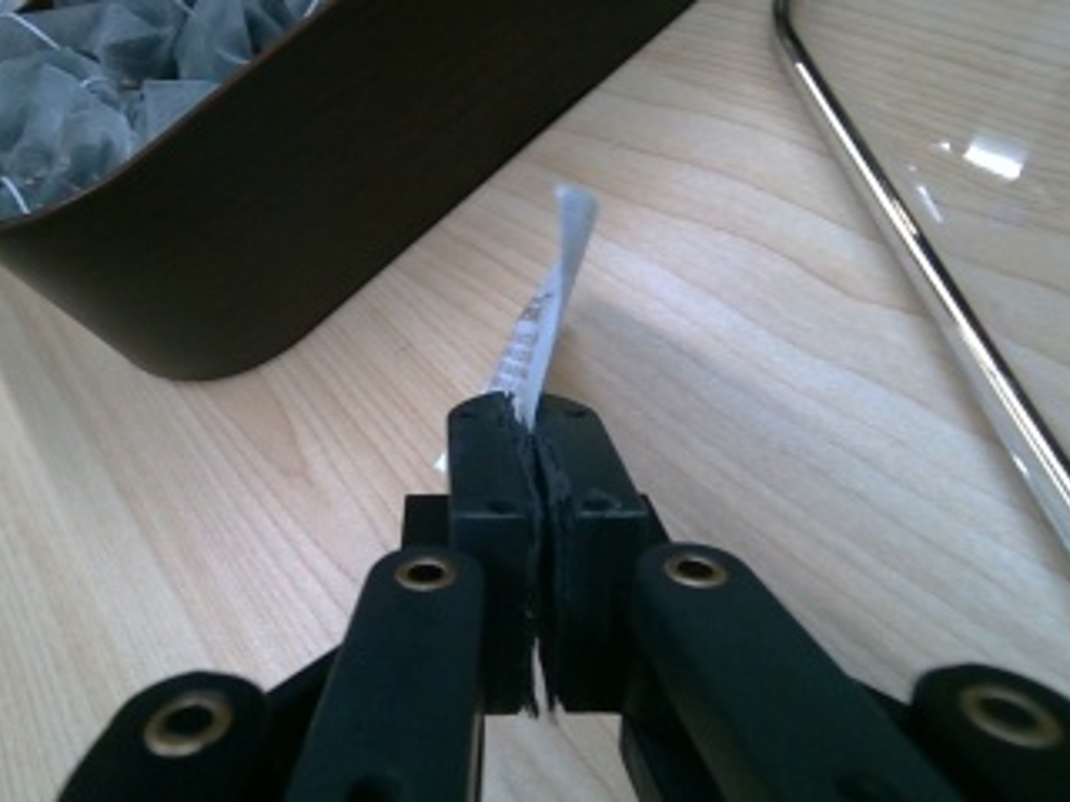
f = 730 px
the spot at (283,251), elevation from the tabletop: 3 cm
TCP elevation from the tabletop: 4 cm
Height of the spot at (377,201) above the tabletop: 2 cm
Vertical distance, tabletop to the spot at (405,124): 3 cm
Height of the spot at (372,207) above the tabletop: 2 cm
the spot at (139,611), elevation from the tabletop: 0 cm
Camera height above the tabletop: 14 cm
